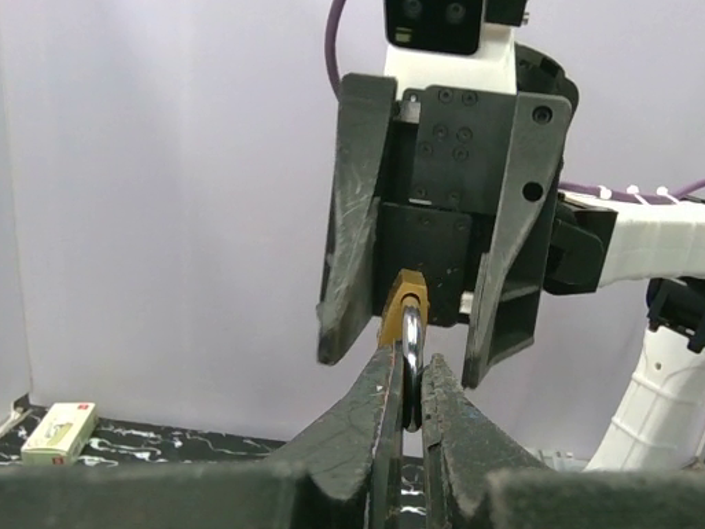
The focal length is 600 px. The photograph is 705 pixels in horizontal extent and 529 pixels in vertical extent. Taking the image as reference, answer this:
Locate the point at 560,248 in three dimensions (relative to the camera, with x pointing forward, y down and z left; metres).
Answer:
(0.336, -0.010, -0.121)

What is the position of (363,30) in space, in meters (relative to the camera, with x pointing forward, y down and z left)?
(0.722, -0.277, -0.016)

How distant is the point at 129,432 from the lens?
882 mm

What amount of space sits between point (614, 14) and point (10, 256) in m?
0.86

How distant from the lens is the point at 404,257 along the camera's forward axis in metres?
0.26

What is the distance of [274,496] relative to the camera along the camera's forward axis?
3.5 cm

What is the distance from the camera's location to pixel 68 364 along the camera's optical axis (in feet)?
3.09

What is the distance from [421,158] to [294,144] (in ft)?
1.82

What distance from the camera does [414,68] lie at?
0.27 metres

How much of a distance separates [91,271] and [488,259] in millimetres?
799

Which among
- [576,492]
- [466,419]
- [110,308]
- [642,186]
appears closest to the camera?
[576,492]

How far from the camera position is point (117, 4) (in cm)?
76.8

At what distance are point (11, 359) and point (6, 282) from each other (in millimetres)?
119

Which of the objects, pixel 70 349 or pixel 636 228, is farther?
pixel 70 349

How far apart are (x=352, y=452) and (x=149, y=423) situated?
2.946ft

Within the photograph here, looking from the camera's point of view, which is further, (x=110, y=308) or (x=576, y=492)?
(x=110, y=308)

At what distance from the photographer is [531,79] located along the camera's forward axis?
31.2 centimetres

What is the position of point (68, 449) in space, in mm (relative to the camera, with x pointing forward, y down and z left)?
(786, 237, 359)

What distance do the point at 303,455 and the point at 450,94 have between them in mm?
194

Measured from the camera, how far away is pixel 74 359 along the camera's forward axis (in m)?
0.94

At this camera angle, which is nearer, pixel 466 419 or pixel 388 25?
pixel 466 419

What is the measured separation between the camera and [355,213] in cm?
21.7

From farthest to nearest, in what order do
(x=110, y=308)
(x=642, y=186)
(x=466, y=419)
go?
(x=110, y=308)
(x=642, y=186)
(x=466, y=419)
